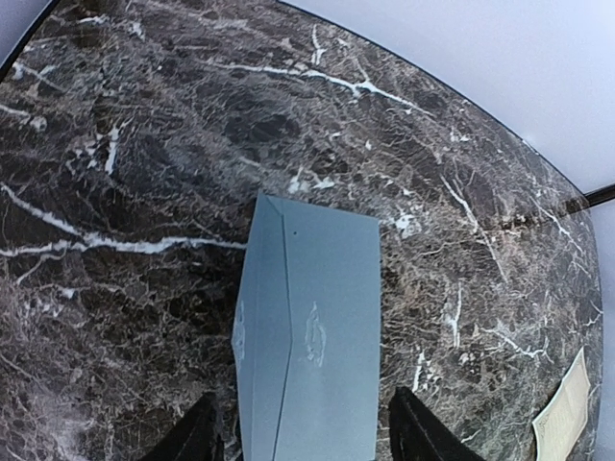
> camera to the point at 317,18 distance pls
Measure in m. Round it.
It's about 0.35 metres away.
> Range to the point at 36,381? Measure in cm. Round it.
15 centimetres or so.
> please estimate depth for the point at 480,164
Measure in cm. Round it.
Maybe 40 centimetres.
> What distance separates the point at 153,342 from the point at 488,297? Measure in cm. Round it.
I'd say 35 centimetres.
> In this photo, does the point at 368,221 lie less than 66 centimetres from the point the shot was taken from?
yep
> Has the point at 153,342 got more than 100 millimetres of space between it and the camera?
yep
